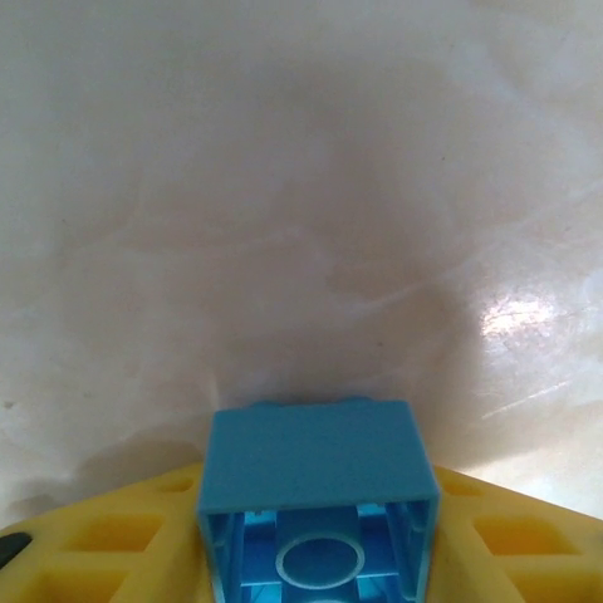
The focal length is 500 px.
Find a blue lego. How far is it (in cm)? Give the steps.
Location: (287, 471)
Endpoints: (199, 500), (437, 500)
Span in the image = 437 - 199 = 238 px
True span ≈ 3.2 cm
Distance = focal length * true span / span in the image = 500 * 3.2 / 238 = 6.7 cm
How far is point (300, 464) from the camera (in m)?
0.069
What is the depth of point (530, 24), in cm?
5.9
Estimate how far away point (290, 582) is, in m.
0.076
